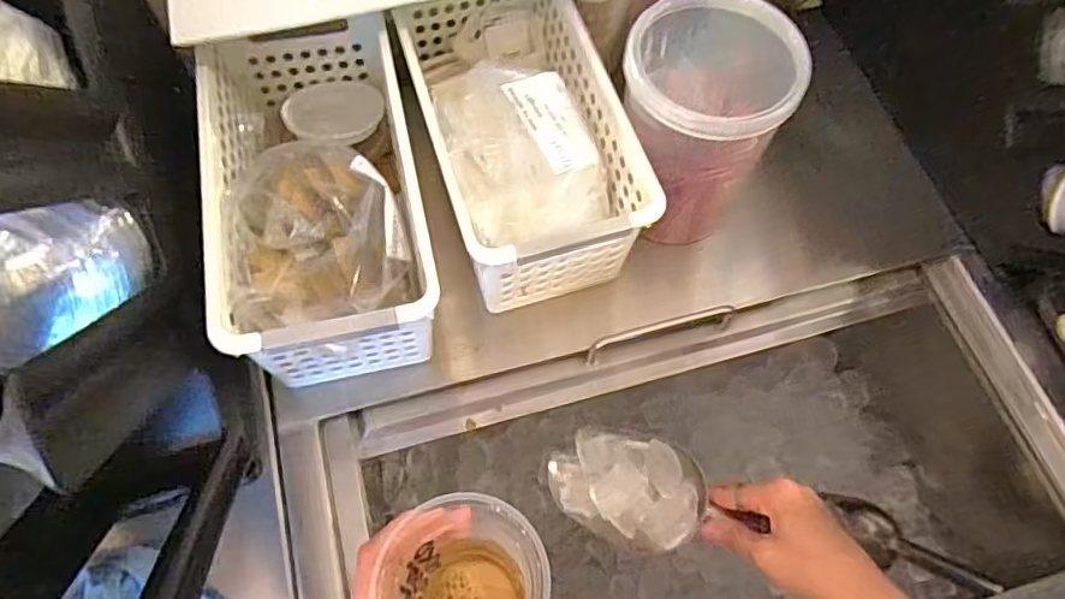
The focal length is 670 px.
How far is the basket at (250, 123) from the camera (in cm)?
49.3
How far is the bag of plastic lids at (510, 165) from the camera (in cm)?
47.5
